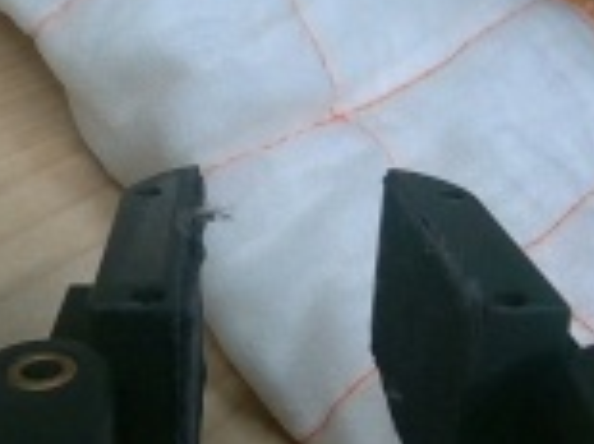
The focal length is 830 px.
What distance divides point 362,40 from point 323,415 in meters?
0.077

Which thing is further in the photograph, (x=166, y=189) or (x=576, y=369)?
(x=166, y=189)

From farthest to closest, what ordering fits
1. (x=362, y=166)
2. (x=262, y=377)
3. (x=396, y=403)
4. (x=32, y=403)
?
(x=362, y=166)
(x=262, y=377)
(x=396, y=403)
(x=32, y=403)

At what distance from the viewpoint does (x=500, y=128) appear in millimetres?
174

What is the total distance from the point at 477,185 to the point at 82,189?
0.074m

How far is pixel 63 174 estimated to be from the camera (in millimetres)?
147

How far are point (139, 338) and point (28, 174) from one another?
0.080 meters

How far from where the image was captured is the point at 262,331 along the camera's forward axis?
0.134 meters

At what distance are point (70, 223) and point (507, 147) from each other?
8.8 centimetres

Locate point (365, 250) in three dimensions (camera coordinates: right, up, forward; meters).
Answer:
(0.011, -0.005, 0.140)

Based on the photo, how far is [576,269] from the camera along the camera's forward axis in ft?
0.527

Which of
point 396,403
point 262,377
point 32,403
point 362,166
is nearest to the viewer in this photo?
point 32,403

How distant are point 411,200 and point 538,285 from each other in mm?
21

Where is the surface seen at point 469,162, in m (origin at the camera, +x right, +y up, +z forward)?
(0.033, 0.012, 0.166)

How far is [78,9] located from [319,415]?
0.259 ft

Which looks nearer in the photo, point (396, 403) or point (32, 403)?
point (32, 403)

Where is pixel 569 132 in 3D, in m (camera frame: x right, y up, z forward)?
(0.057, 0.019, 0.181)

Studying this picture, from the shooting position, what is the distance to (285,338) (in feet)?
0.438

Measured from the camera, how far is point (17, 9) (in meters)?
0.144

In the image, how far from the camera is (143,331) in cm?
7.4

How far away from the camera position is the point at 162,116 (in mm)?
140

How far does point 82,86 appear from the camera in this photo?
0.463 feet
